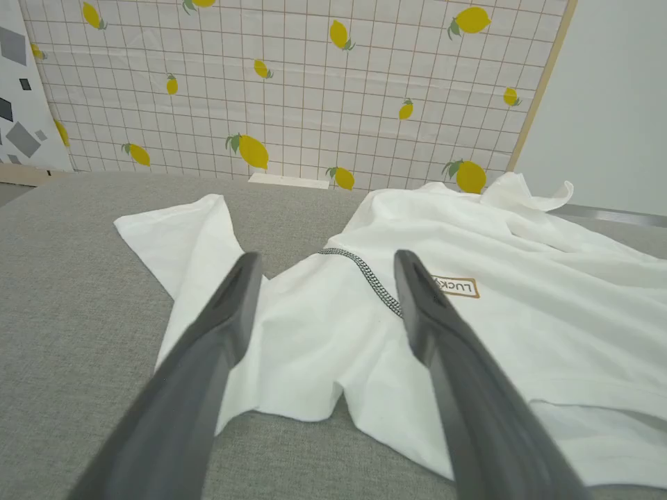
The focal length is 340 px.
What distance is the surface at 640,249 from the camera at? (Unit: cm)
38 cm
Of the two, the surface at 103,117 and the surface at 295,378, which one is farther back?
The surface at 103,117
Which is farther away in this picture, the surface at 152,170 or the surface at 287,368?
The surface at 152,170
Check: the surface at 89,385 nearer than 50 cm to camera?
Yes
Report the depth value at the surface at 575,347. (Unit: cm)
25 cm
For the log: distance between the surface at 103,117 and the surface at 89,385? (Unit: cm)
97 cm
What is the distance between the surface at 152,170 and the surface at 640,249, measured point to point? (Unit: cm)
110 cm
